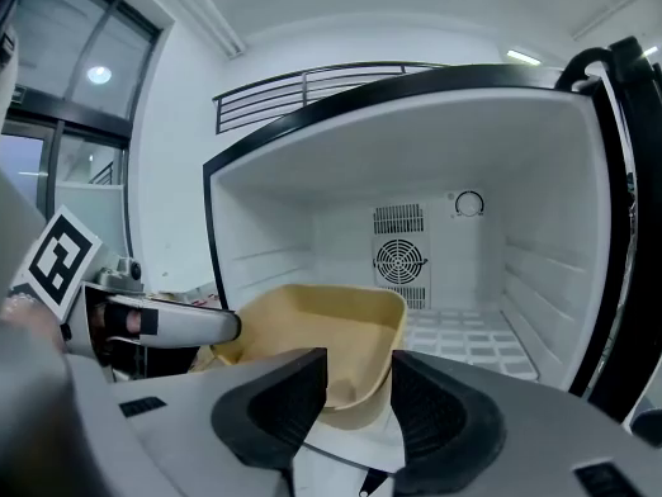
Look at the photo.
true width of the round fan grille (mm): 83
